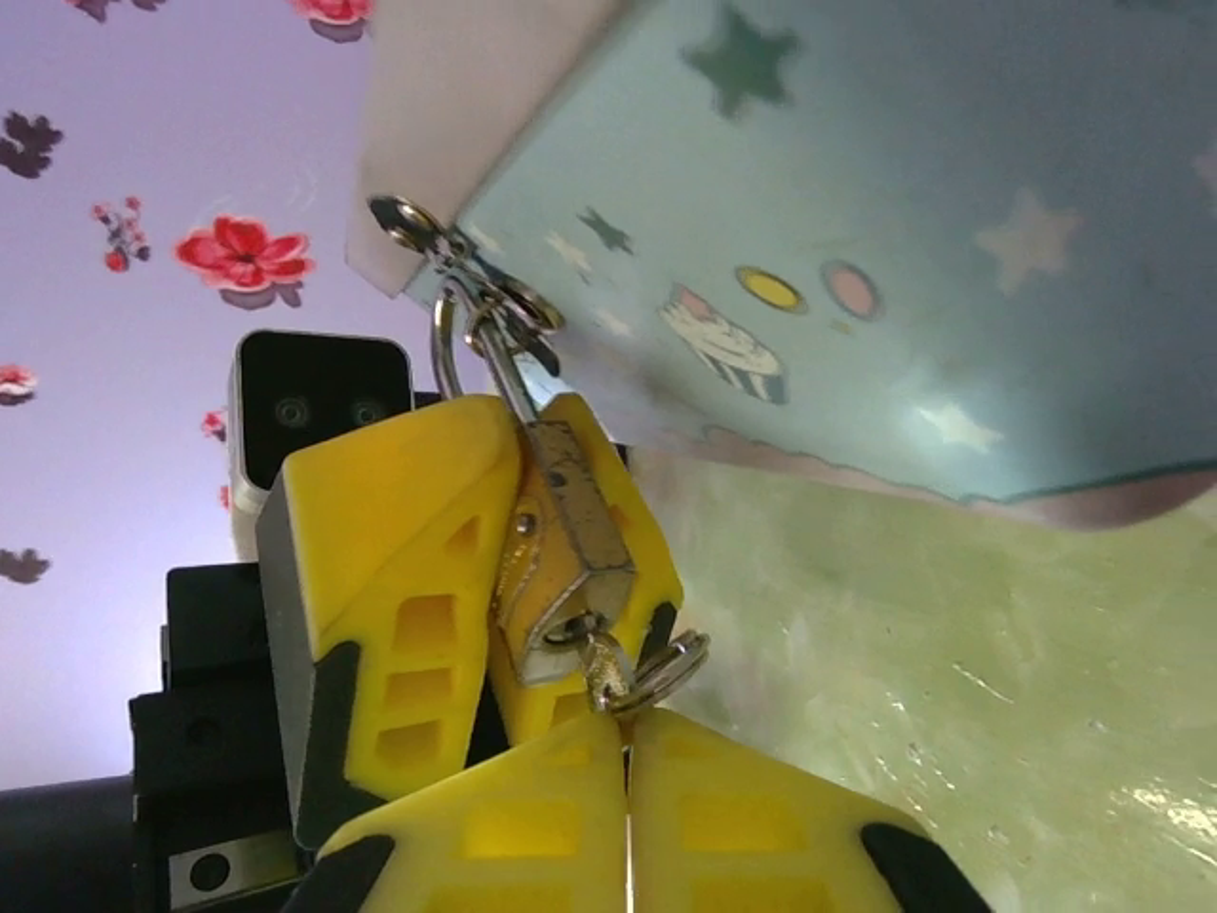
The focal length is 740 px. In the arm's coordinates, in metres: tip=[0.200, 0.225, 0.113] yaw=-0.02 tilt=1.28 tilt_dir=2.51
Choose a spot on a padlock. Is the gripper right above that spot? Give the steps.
Padlock: pixel (563, 543)
Spot straight below the gripper: (1180, 686)
Error right in the picture ≈ 0.000 m
Error up in the picture ≈ 0.025 m
Picture right, in the arm's axes = (cos(yaw), sin(yaw)) = (cos(-0.02), sin(-0.02)) = (1.000, -0.020)
Picture up, in the arm's axes = (-sin(yaw), cos(yaw)) = (0.020, 1.000)
Move = error right * picture right + error up * picture up = 0.000 * (1.000, -0.020) + 0.025 * (0.020, 1.000) = (0.001, 0.025) m
Target = tip + move = (0.200, 0.225) + (0.001, 0.025) = (0.201, 0.250) m
Length of the move = sqrt(0.001^2 + 0.025^2) = 0.025 m
Lined up (within 0.02 m)? 0.025 >= 0.02, so no
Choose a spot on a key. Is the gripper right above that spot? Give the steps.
Key: pixel (605, 664)
Spot straight below the gripper: (1180, 686)
Error right in the picture ≈ -0.015 m
Error up in the picture ≈ 0.008 m
Picture right, in the arm's axes = (cos(yaw), sin(yaw)) = (cos(-0.02), sin(-0.02)) = (1.000, -0.020)
Picture up, in the arm's axes = (-sin(yaw), cos(yaw)) = (0.020, 1.000)
Move = error right * picture right + error up * picture up = -0.015 * (1.000, -0.020) + 0.008 * (0.020, 1.000) = (-0.015, 0.008) m
Target = tip + move = (0.200, 0.225) + (-0.015, 0.008) = (0.185, 0.233) m
Length of the move = sqrt((-0.015)^2 + 0.008^2) = 0.017 m
Lined up (within 0.02 m)? 0.017 < 0.02, so yes
